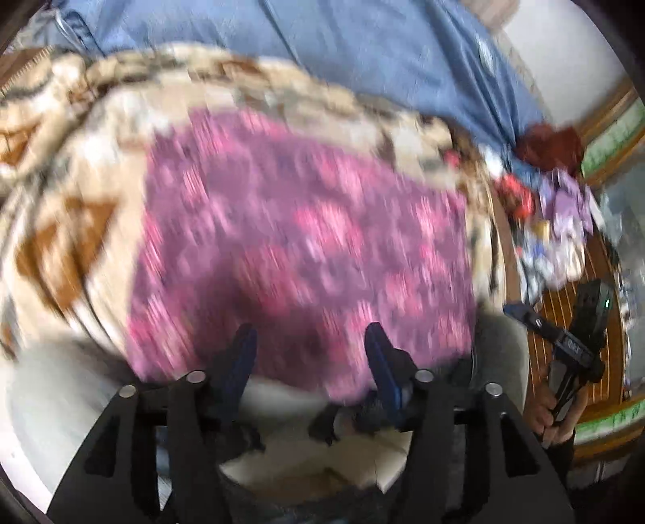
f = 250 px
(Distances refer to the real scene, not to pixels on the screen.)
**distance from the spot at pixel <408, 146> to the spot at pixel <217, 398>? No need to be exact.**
approx. 512mm

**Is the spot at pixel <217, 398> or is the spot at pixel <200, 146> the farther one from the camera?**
the spot at pixel <200, 146>

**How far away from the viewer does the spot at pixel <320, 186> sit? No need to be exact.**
approx. 228mm

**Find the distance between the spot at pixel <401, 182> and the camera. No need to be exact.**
approx. 253mm

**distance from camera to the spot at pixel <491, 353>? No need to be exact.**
approx. 304mm

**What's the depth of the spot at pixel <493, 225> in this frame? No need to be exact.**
approx. 471mm

